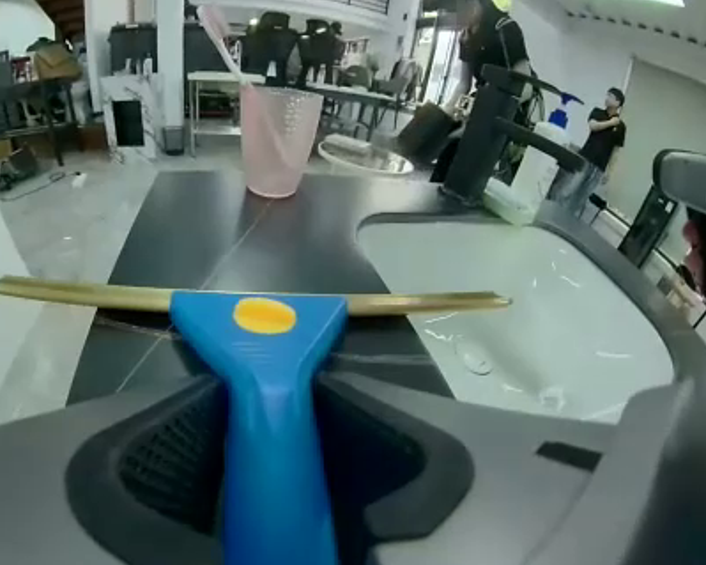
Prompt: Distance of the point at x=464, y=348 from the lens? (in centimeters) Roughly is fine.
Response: 21

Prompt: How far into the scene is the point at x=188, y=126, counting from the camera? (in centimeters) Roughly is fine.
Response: 232

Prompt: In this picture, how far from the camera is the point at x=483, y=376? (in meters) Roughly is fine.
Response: 0.19

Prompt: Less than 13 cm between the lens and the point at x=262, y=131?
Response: No

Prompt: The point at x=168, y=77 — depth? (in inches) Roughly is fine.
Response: 71

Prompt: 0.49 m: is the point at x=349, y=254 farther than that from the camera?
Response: No

